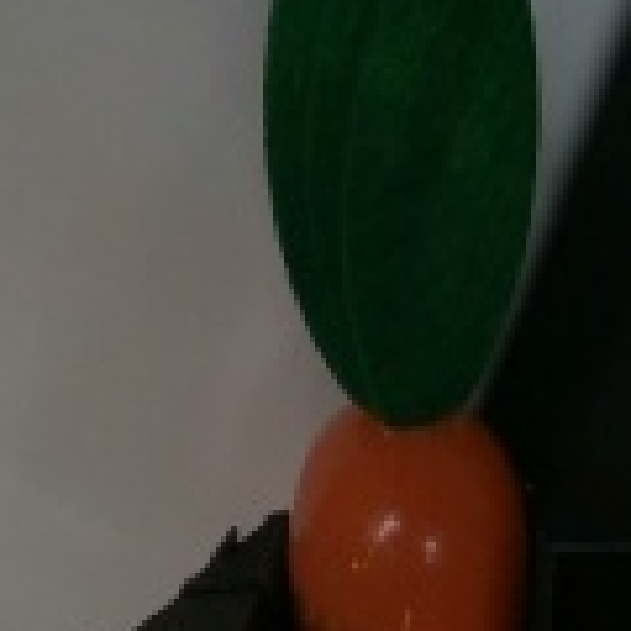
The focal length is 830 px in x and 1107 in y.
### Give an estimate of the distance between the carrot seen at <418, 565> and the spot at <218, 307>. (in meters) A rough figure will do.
roughly 0.06 meters

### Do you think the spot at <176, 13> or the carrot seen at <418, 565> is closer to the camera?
the carrot seen at <418, 565>

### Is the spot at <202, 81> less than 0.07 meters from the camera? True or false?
false

